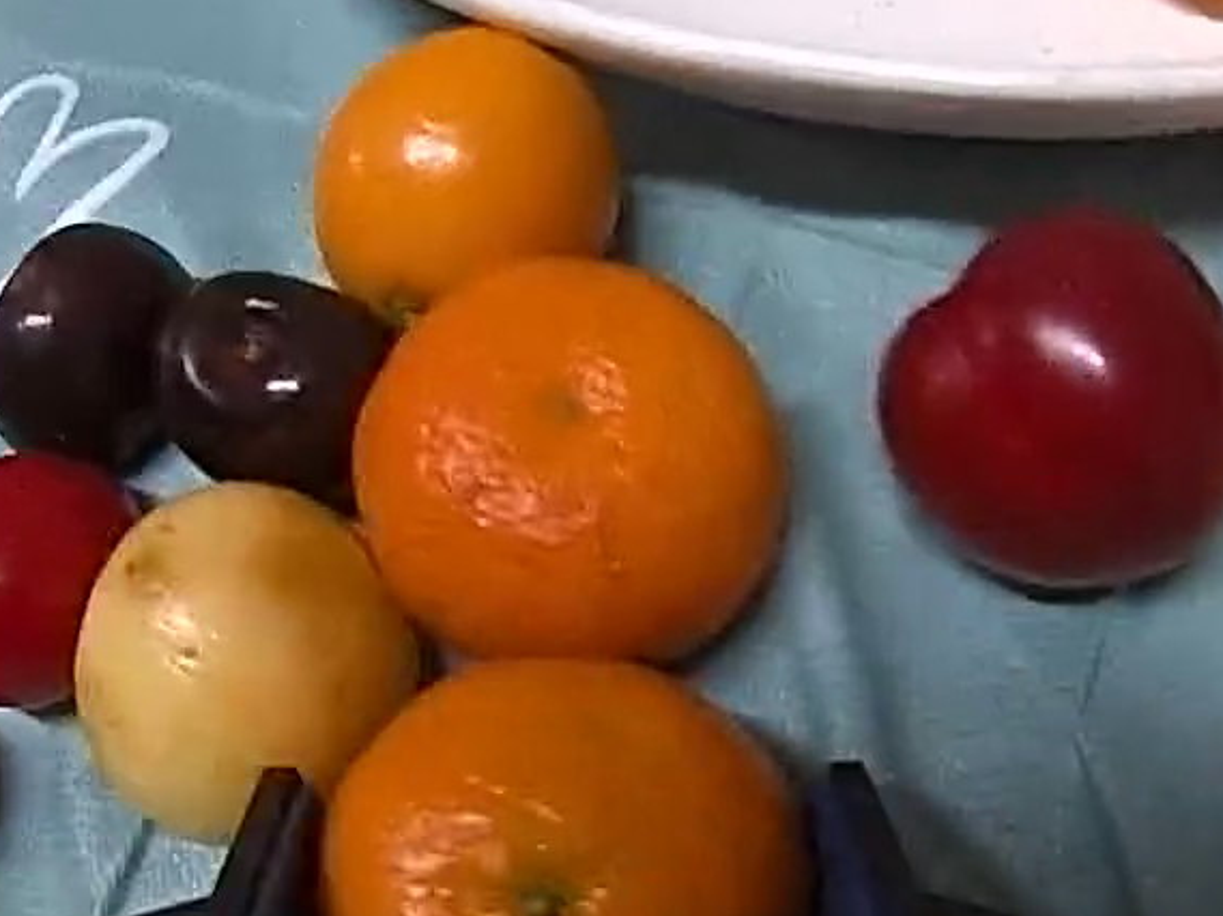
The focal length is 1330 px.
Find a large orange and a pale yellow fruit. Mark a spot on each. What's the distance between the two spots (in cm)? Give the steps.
Large orange: pixel (570, 895), depth ≈ 10.0 cm
Pale yellow fruit: pixel (248, 652), depth ≈ 12.2 cm
Difference in the image plane ≈ 3.5 cm
Depth difference = 12.2 − 10.0 = 2.2 cm
Total distance = √(difference in the image plane² + depth difference²) = √(3.5² + 2.2²) = 4.1 cm
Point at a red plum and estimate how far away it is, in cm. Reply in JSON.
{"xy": [1065, 401], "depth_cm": 12.0}
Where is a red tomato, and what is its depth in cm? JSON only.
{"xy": [5, 573], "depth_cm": 14.1}
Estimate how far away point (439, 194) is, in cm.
14.7
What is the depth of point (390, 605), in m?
0.13
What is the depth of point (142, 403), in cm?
15.7
